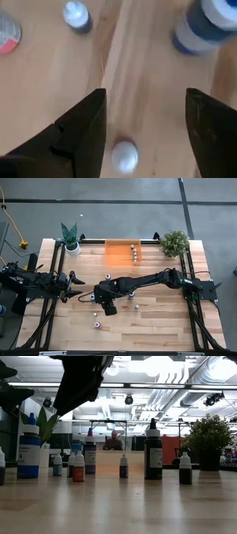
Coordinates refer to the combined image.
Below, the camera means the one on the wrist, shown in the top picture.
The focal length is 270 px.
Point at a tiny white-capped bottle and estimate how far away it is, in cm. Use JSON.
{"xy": [124, 155], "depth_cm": 17.9}
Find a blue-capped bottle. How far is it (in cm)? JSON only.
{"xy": [218, 10], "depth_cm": 13.3}
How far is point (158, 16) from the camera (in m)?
0.228
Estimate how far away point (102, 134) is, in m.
0.092
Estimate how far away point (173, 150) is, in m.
0.212
